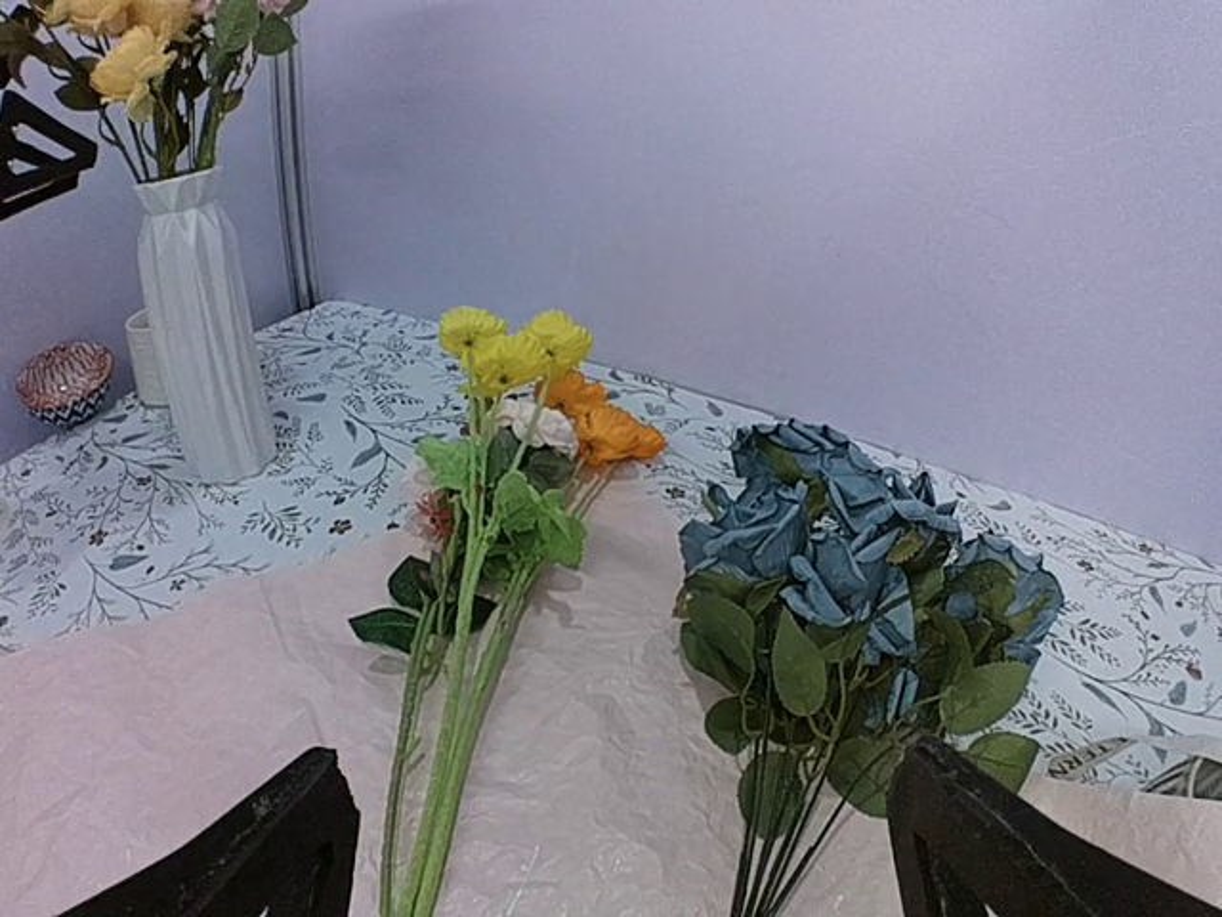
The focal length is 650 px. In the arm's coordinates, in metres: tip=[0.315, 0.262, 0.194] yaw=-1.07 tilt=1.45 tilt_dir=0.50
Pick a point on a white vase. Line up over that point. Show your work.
White vase: at (193, 281)
Where the gripper would land: below the picture
Gap right in the picture ≈ -0.287 m
Gap up in the picture ≈ 0.326 m
Picture right, in the arm's axes = (cos(yaw), sin(yaw)) = (cos(-1.07), sin(-1.07)) = (0.480, -0.877)
Picture up, in the arm's axes = (-sin(yaw), cos(yaw)) = (0.877, 0.480)
Move = gap right · picture right + gap up · picture up = -0.287 · (0.480, -0.877) + 0.326 · (0.877, 0.480) = (0.148, 0.408) m
New position = tip + move = (0.315, 0.262) + (0.148, 0.408) = (0.463, 0.670) m
Length of the move = √(0.148² + 0.408²) = 0.434 m
Lined up before the move (within 0.02 m)? 0.434 ≥ 0.02, so no
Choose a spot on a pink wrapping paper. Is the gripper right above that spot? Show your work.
Pink wrapping paper: at (142, 726)
Where the gripper would land: below the picture
Gap right in the picture ≈ -0.247 m
Gap up in the picture ≈ 0.095 m
Picture right, in the arm's axes = (cos(yaw), sin(yaw)) = (cos(-1.07), sin(-1.07)) = (0.480, -0.877)
Picture up, in the arm's axes = (-sin(yaw), cos(yaw)) = (0.877, 0.480)
Move = gap right · picture right + gap up · picture up = -0.247 · (0.480, -0.877) + 0.095 · (0.877, 0.480) = (-0.035, 0.262) m
New position = tip + move = (0.315, 0.262) + (-0.035, 0.262) = (0.280, 0.524) m
Length of the move = √((-0.035)² + 0.262²) = 0.264 m
Lined up (within 0.02 m)? 0.264 ≥ 0.02, so no
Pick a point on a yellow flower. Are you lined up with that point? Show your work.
Yellow flower: at (468, 325)
Where the gripper would land: below the picture
Gap right in the picture ≈ -0.102 m
Gap up in the picture ≈ 0.384 m
Picture right, in the arm's axes = (cos(yaw), sin(yaw)) = (cos(-1.07), sin(-1.07)) = (0.480, -0.877)
Picture up, in the arm's axes = (-sin(yaw), cos(yaw)) = (0.877, 0.480)
Move = gap right · picture right + gap up · picture up = -0.102 · (0.480, -0.877) + 0.384 · (0.877, 0.480) = (0.288, 0.274) m
New position = tip + move = (0.315, 0.262) + (0.288, 0.274) = (0.603, 0.536) m
Length of the move = √(0.288² + 0.274²) = 0.398 m
Lined up (within 0.02 m)? 0.398 ≥ 0.02, so no
